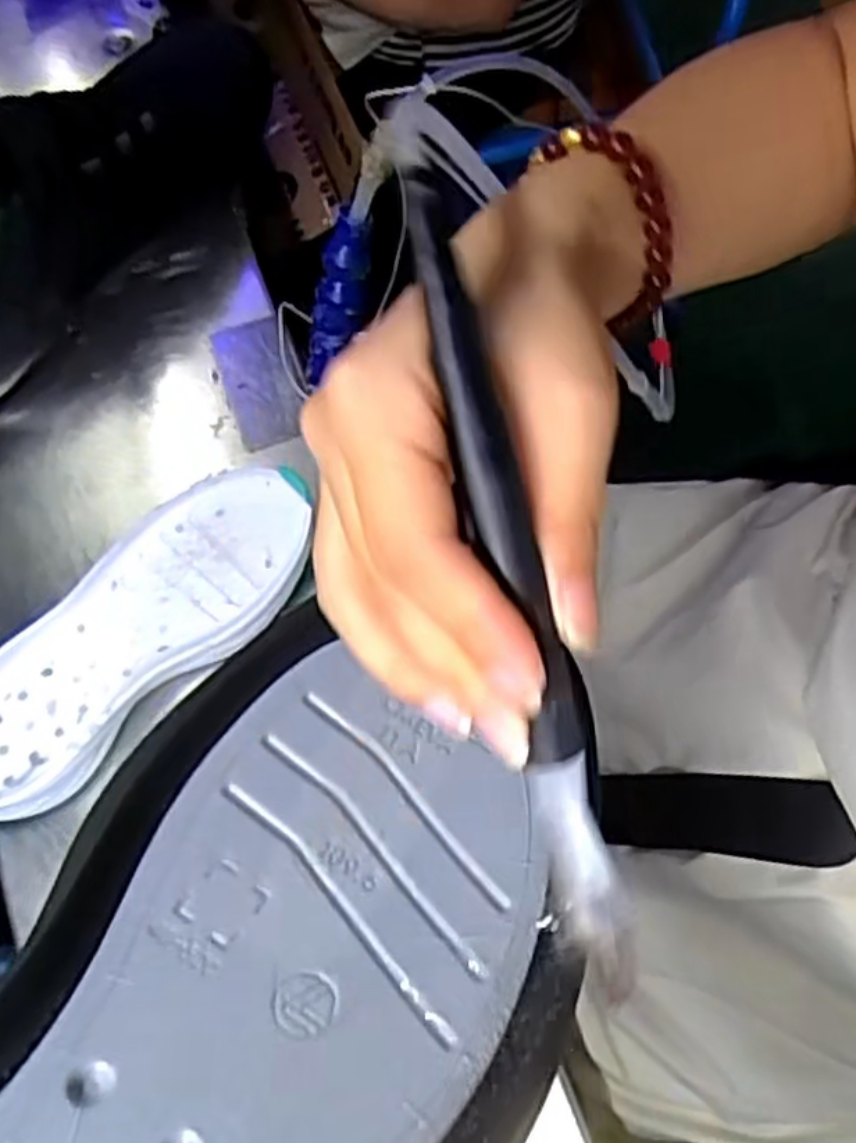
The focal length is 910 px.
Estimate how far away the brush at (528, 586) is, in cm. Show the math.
Opposite edges: (407, 95), (609, 996)
Physical span across the line of sight: about 19.4 cm
Apparent span = sqrt((609 - 407)^2 + (996 - 95)^2) = 923 px
Distance = focal length * physical span / apparent span = 910 * 19.4 / 923 = 19.1 cm
